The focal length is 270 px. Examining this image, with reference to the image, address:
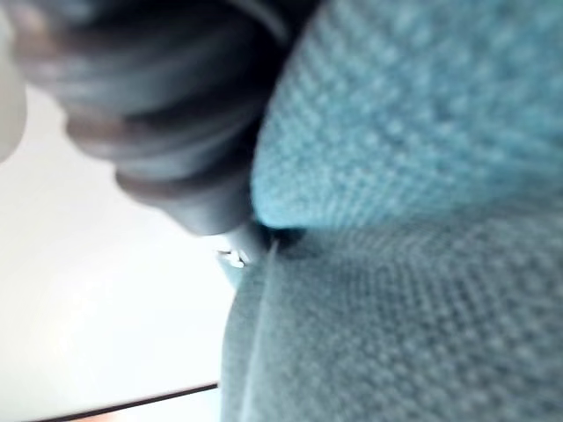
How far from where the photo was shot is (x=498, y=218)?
0.159 ft

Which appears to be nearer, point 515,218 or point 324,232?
point 515,218

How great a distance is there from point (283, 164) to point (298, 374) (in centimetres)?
4.9

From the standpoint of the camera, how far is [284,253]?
3.23 inches

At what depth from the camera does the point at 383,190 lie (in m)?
0.054

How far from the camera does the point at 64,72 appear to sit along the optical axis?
42 mm

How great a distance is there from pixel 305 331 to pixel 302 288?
0.011 meters

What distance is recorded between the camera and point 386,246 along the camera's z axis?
2.36 inches

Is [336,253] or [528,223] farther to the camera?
[336,253]

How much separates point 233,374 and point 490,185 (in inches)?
3.54

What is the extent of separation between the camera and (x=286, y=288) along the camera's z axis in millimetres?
75

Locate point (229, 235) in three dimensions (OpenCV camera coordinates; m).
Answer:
(-0.014, 0.004, 0.079)

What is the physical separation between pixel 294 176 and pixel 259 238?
0.093 feet

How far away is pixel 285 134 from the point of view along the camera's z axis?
0.201 feet

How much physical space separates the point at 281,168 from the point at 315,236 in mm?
22

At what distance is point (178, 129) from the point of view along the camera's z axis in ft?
0.175

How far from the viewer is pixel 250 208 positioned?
0.075 metres

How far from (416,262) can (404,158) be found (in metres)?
0.022

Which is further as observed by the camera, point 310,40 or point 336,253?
point 336,253

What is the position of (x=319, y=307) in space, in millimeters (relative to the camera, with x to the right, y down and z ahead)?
(11, 21, 65)

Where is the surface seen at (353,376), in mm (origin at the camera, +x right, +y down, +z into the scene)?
(16, 32, 54)
